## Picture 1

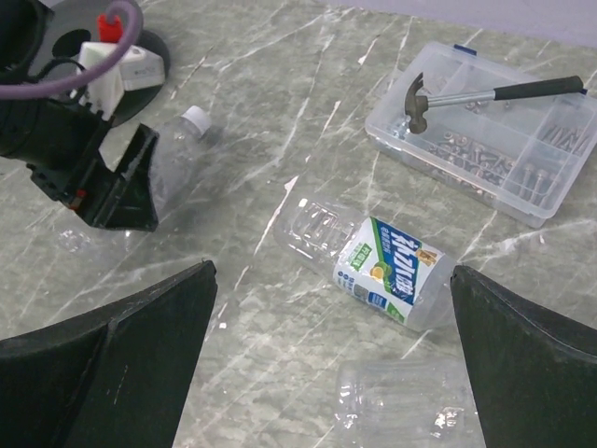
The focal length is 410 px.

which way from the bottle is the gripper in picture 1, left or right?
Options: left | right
left
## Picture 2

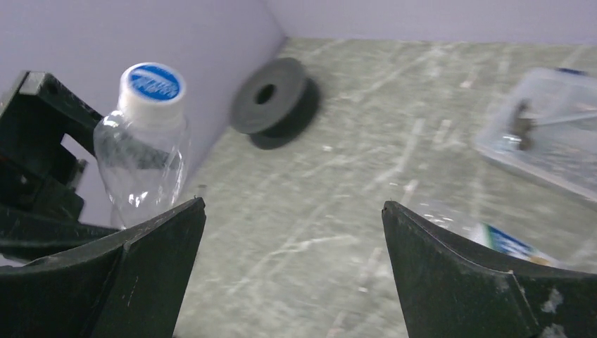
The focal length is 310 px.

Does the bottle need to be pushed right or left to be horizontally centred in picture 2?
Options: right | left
right
